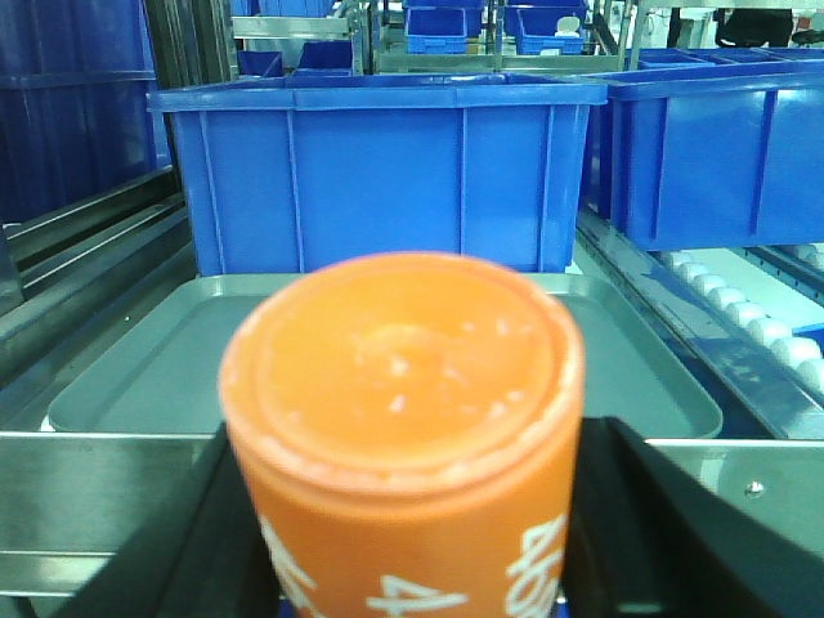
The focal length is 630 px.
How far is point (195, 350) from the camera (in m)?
0.443
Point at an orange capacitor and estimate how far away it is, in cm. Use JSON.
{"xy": [402, 412], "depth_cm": 7.6}
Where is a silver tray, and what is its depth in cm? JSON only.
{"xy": [156, 374], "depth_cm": 41.5}
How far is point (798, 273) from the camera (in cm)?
64.8
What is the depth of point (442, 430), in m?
0.074
